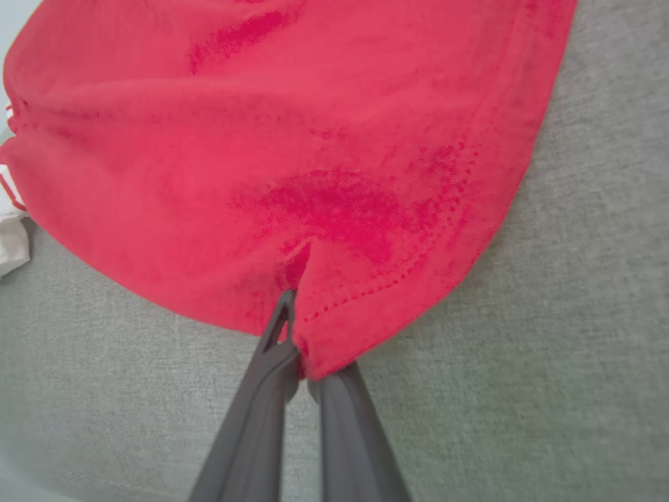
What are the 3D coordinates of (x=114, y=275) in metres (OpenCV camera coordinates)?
(-0.104, 0.012, 0.153)

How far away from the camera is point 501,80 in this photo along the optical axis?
0.335 feet

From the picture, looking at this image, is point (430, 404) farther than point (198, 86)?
No

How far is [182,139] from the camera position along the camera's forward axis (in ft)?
0.505

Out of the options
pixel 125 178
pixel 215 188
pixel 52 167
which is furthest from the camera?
pixel 52 167

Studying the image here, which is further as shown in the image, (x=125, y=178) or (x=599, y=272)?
(x=125, y=178)

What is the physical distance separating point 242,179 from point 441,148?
75 millimetres

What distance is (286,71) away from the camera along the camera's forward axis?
14.1 centimetres

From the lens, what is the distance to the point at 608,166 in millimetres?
96

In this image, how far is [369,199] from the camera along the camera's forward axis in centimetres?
11.2

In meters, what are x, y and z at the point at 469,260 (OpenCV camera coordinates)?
(0.039, 0.003, 0.103)

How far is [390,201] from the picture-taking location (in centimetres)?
10.9

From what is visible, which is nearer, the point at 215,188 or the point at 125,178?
the point at 215,188

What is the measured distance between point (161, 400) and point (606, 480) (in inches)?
6.05

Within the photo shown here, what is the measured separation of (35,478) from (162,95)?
233mm

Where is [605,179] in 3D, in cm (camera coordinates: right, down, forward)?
(7.3, -1.9, 9.6)

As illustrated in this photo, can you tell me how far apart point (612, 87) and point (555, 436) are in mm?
96

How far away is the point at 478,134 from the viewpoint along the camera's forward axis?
10.1 cm

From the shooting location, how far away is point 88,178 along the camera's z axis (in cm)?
17.4

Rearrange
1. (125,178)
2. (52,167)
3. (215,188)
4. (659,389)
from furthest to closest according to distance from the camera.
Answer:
(52,167) → (125,178) → (215,188) → (659,389)

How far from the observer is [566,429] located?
9.3 centimetres

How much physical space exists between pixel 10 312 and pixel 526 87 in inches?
11.61

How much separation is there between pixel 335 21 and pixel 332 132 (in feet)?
0.186
